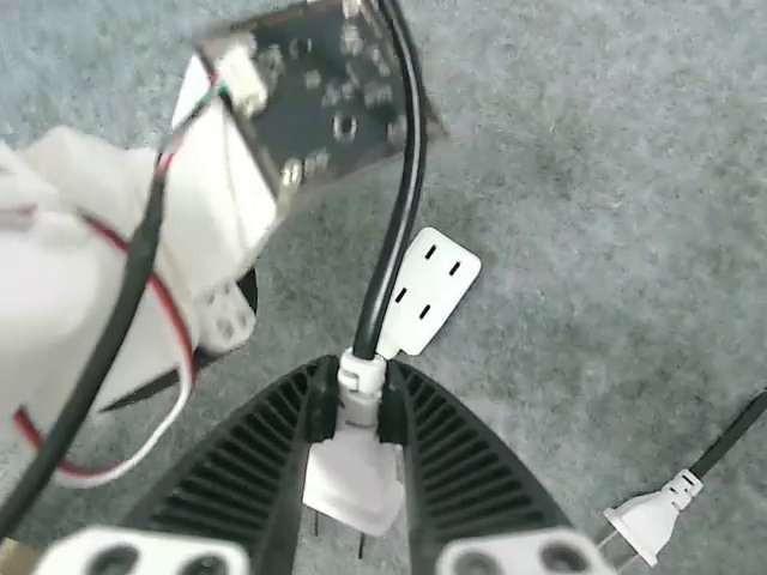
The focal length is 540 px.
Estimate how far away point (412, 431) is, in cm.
10.5
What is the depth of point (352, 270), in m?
0.257
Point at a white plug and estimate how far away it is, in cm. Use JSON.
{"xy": [645, 520], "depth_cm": 22.8}
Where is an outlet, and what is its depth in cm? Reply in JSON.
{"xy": [440, 270], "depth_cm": 24.9}
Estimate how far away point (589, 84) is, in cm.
25.7
